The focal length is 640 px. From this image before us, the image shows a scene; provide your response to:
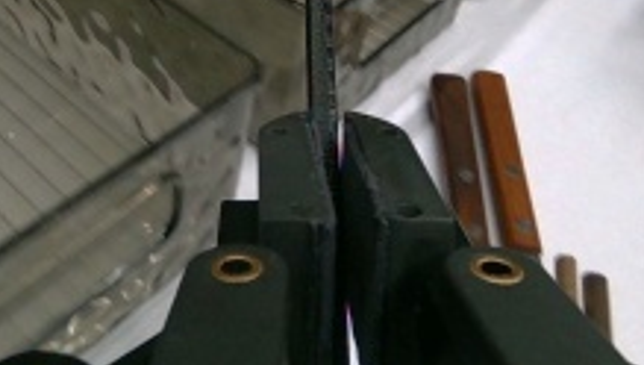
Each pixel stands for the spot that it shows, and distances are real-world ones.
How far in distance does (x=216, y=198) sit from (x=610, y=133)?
20.2 cm

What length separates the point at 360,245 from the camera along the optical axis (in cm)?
8.7

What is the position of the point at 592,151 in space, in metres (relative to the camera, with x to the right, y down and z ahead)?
(0.122, -0.015, 0.300)

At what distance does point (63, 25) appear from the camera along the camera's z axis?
238mm

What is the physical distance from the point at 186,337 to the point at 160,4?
6.01 inches

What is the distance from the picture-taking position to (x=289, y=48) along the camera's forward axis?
8.28 inches

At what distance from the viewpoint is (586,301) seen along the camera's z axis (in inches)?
8.16

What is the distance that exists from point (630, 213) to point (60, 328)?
22.9 cm

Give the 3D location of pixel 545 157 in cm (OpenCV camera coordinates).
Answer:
(9.8, -1.2, 29.2)

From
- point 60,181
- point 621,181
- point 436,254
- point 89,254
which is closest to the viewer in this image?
point 436,254

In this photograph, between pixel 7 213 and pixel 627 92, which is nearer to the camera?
pixel 7 213

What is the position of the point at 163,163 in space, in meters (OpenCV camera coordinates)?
(-0.040, -0.005, 0.159)

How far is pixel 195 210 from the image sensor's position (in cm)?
19.6

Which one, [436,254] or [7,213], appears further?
[7,213]

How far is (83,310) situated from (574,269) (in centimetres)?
14.9

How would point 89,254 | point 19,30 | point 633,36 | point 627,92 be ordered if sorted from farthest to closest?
point 633,36
point 627,92
point 19,30
point 89,254

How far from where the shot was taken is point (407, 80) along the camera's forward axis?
0.305m

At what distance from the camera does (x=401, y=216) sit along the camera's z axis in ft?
0.254

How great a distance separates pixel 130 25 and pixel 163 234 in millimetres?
73

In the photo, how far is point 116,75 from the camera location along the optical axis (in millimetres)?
234

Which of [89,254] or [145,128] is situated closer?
[89,254]

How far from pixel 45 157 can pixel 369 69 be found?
134 millimetres

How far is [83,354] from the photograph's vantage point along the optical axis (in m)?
0.197
